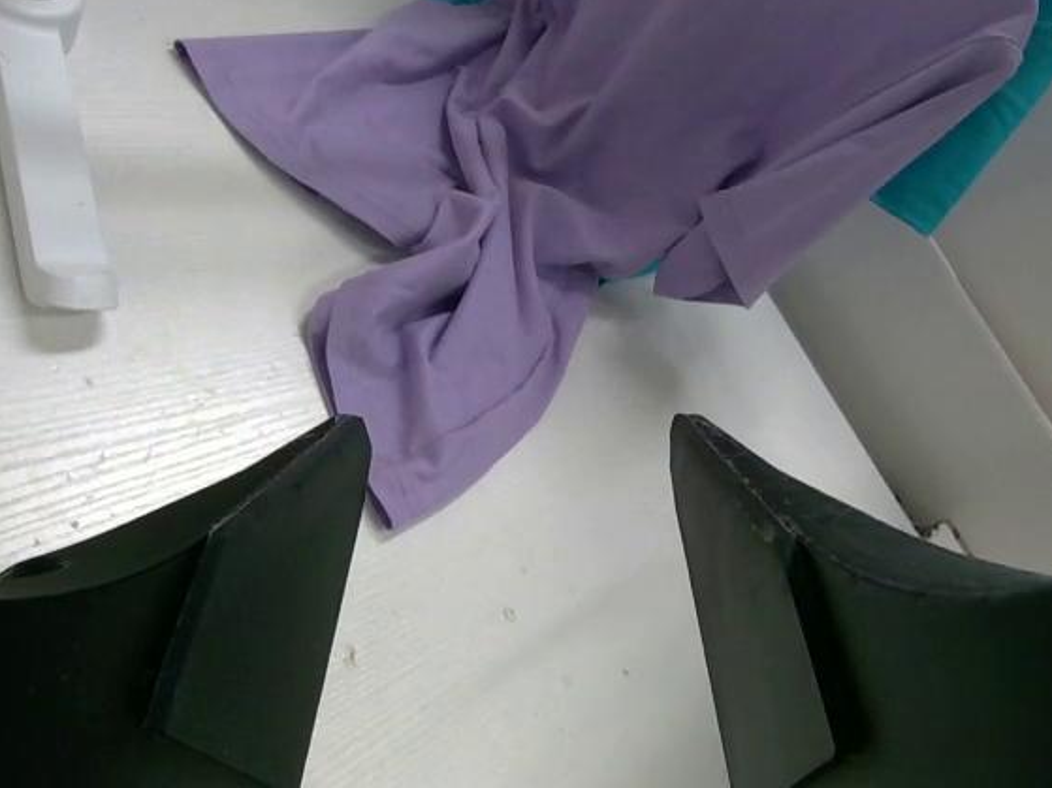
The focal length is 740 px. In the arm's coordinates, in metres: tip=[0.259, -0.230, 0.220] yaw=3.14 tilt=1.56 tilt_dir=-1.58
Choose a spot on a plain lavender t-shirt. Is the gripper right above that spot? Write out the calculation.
Plain lavender t-shirt: at (702, 68)
Going straight down, the gripper lands at: (207, 666)
Offset right in the picture ≈ 0.167 m
Offset up in the picture ≈ 0.356 m
Picture right, in the arm's axes = (cos(yaw), sin(yaw)) = (cos(3.14), sin(3.14)) = (-1.000, 0.002)
Picture up, in the arm's axes = (-sin(yaw), cos(yaw)) = (-0.002, -1.000)
Move = offset right × picture right + offset up × picture up = 0.167 × (-1.000, 0.002) + 0.356 × (-0.002, -1.000) = (-0.168, -0.356) m
Goal = tip + move = (0.259, -0.230) + (-0.168, -0.356) = (0.091, -0.586) m
Distance to move = √((-0.168)² + (-0.356)²) = 0.394 m
Lined up (within 0.02 m)? 0.394 ≥ 0.02, so no
